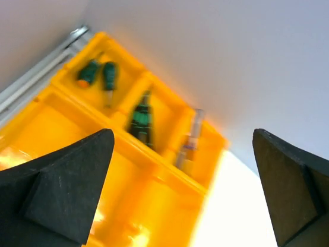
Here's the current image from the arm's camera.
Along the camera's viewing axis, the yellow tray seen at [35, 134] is 37.9 centimeters out.
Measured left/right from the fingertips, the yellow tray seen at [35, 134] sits 25.1 centimeters left.
